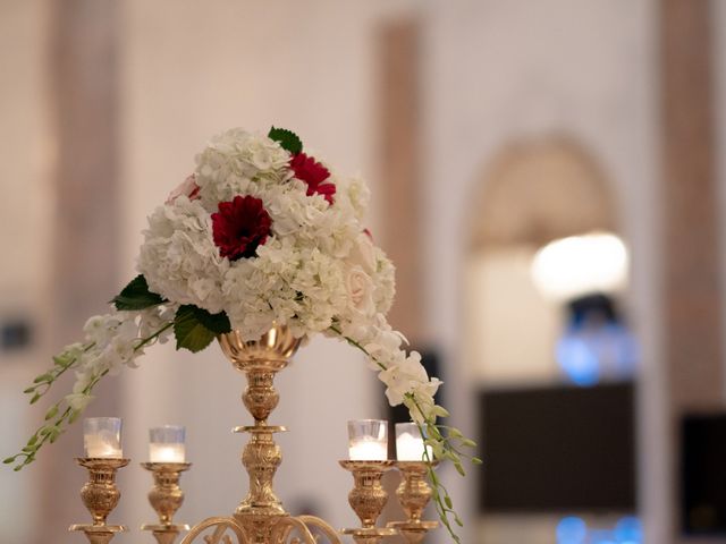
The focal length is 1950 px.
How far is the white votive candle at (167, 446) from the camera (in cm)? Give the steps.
Endpoints: (167, 425), (167, 463)
Physical size ≈ 8.1 cm
Apparent size = 463 - 425 = 38 px
Distance from the camera = focal length × physical size / apparent size = 1950 × 8.1 / 38 = 415.7 cm
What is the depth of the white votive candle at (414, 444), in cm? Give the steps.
Endpoints: (412, 422), (412, 462)
Physical size ≈ 8.0 cm
Apparent size = 462 - 422 = 40 px
Distance from the camera = focal length × physical size / apparent size = 1950 × 8.0 / 40 = 390.0 cm
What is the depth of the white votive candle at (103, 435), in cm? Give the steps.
Endpoints: (103, 417), (103, 458)
Physical size ≈ 8.3 cm
Apparent size = 458 - 417 = 41 px
Distance from the camera = focal length × physical size / apparent size = 1950 × 8.3 / 41 = 394.8 cm
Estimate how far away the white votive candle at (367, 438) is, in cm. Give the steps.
Endpoints: (367, 418), (367, 461)
Physical size ≈ 8.3 cm
Apparent size = 461 - 418 = 43 px
Distance from the camera = focal length × physical size / apparent size = 1950 × 8.3 / 43 = 376.4 cm
